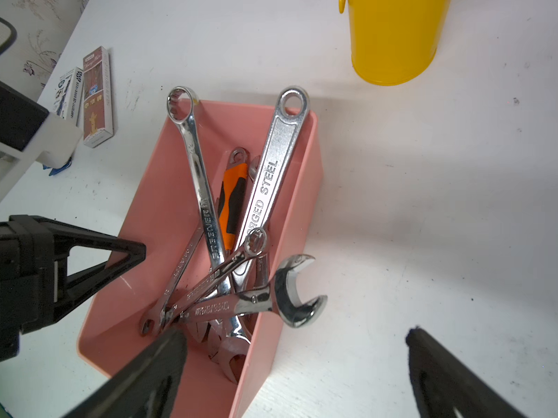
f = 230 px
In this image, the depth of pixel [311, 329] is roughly 22.7 cm.
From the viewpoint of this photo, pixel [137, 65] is 43.5 cm away.
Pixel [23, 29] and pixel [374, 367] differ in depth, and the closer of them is pixel [374, 367].
